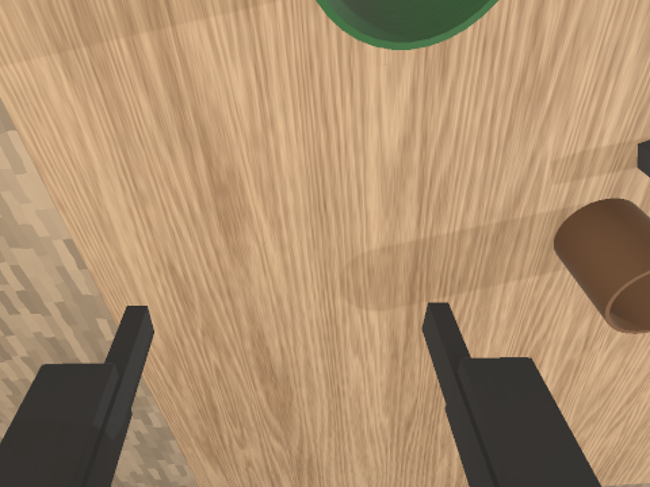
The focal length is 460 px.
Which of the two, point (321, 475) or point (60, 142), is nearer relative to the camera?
point (60, 142)

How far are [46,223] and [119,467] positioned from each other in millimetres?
1203

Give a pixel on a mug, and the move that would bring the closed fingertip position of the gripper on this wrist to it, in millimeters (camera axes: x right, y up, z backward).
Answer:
(630, 252), offset (218, 13, -205)

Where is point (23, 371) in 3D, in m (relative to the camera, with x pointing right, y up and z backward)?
(-0.954, -0.404, -1.391)

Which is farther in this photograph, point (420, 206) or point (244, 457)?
point (244, 457)

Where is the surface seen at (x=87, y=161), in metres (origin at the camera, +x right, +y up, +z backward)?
(-0.171, 0.059, -0.318)

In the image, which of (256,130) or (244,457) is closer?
(256,130)

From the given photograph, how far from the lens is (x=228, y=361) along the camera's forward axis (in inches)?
18.34

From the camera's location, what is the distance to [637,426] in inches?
23.20

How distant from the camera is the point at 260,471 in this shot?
61.1 centimetres

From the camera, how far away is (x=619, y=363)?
50.6cm

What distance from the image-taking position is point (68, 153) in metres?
0.313

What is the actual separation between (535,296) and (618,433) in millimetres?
303

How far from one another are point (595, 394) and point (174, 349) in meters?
0.470

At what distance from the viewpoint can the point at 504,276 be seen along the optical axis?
0.416 meters

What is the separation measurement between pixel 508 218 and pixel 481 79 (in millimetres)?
121

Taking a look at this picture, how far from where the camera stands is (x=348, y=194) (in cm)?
35.1

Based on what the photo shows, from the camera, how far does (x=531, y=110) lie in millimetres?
321
